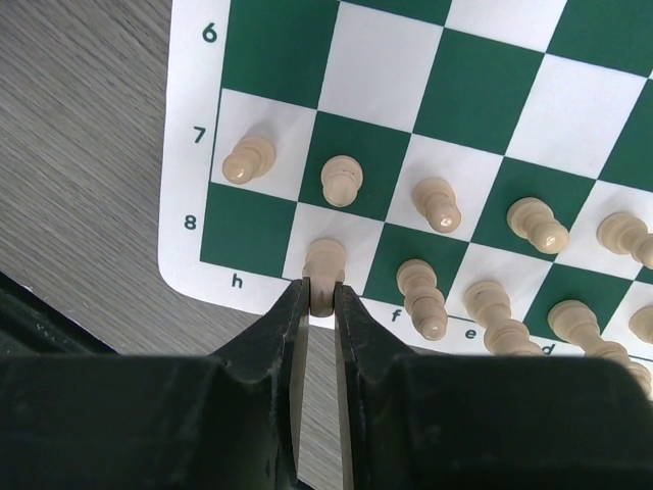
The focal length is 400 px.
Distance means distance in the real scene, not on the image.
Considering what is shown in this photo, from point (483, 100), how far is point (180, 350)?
0.580 feet

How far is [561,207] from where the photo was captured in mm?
158

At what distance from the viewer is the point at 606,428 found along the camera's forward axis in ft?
0.100

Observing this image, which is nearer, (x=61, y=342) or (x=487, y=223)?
(x=487, y=223)

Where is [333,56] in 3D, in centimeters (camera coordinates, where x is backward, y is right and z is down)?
(-14.2, 0.2, -6.7)

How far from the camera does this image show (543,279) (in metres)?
0.171

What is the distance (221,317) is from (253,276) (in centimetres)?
3.0

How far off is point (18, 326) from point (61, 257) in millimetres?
46

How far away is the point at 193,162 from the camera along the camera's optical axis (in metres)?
0.160

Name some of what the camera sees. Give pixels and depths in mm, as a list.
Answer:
- board (481, 92): 144 mm

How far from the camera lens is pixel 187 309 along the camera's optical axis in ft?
0.622

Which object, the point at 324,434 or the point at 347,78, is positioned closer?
the point at 347,78

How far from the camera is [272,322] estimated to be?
0.102 meters

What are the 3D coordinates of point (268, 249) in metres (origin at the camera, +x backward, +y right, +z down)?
(-0.173, -0.026, 0.002)

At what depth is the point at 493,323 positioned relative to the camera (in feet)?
0.498

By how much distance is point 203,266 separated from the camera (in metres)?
0.178

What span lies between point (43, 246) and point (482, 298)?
196 millimetres

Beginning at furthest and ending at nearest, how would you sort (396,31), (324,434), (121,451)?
(324,434) → (396,31) → (121,451)
